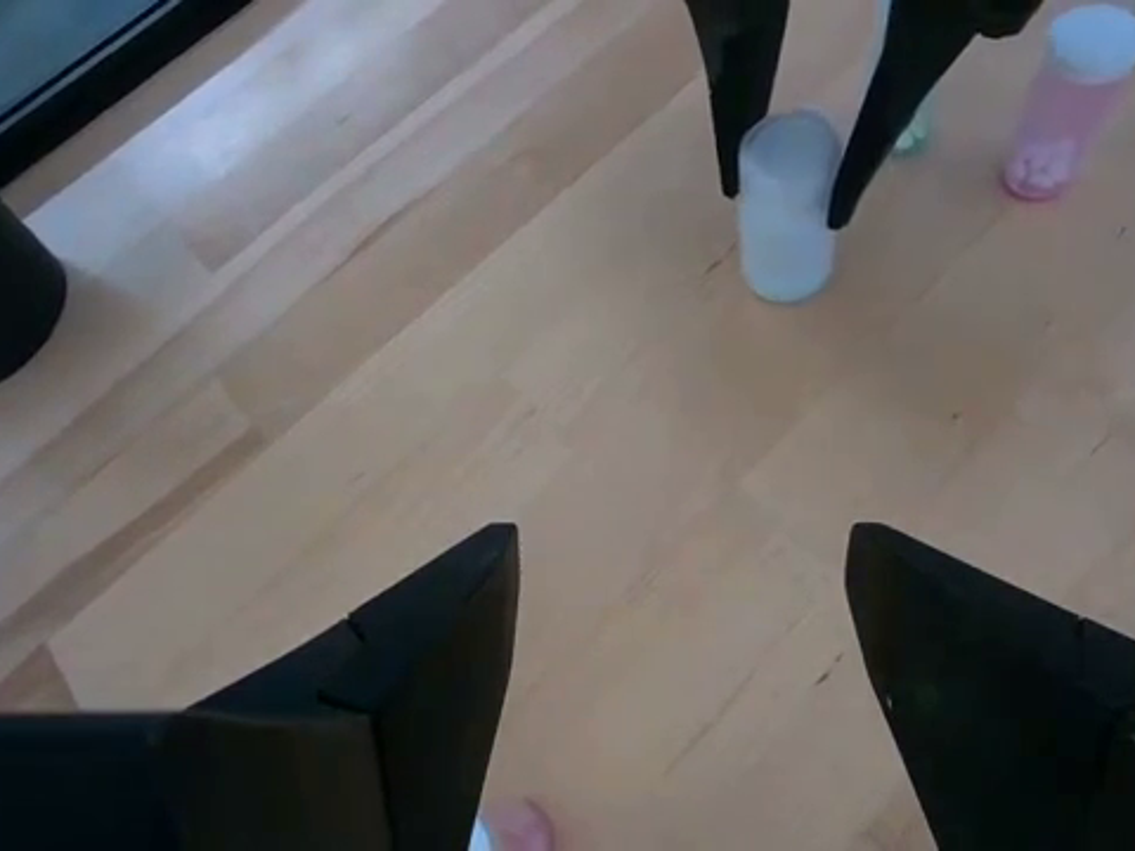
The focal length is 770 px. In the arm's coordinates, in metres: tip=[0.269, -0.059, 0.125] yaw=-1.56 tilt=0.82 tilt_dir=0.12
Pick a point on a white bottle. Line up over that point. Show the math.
White bottle: at (788, 150)
Where the gripper would land: (695, 696)
Offset right in the picture ≈ 0.037 m
Offset up in the picture ≈ 0.149 m
Picture right, in the arm's axes = (cos(yaw), sin(yaw)) = (cos(-1.56), sin(-1.56)) = (0.011, -1.000)
Picture up, in the arm's axes = (-sin(yaw), cos(yaw)) = (1.000, 0.011)
Move = offset right × picture right + offset up × picture up = 0.037 × (0.011, -1.000) + 0.149 × (1.000, 0.011) = (0.149, -0.035) m
Goal = tip + move = (0.269, -0.059) + (0.149, -0.035) = (0.418, -0.094) m
Length of the move = √(0.149² + (-0.035)²) = 0.153 m
Lined up before the move (within 0.02 m)? 0.153 ≥ 0.02, so no
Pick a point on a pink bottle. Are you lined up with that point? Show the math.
Pink bottle: at (1100, 39)
Where the gripper would land: (695, 696)
Offset right in the picture ≈ 0.132 m
Offset up in the picture ≈ 0.177 m
Picture right, in the arm's axes = (cos(yaw), sin(yaw)) = (cos(-1.56), sin(-1.56)) = (0.011, -1.000)
Picture up, in the arm's axes = (-sin(yaw), cos(yaw)) = (1.000, 0.011)
Move = offset right × picture right + offset up × picture up = 0.132 × (0.011, -1.000) + 0.177 × (1.000, 0.011) = (0.178, -0.130) m
Goal = tip + move = (0.269, -0.059) + (0.178, -0.130) = (0.447, -0.189) m
Length of the move = √(0.178² + (-0.130)²) = 0.220 m
Lined up (within 0.02 m)? 0.220 ≥ 0.02, so no
